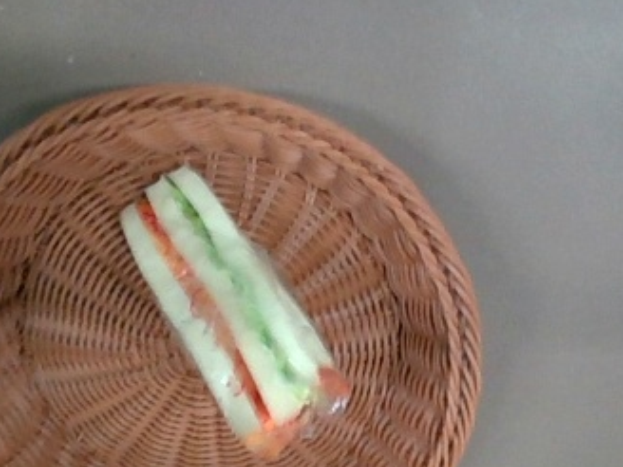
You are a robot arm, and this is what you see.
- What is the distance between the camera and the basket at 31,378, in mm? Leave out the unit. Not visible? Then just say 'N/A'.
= 427
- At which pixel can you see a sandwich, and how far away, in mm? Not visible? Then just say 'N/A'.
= 230,310, 325 mm
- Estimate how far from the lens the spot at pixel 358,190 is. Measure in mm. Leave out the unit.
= 359
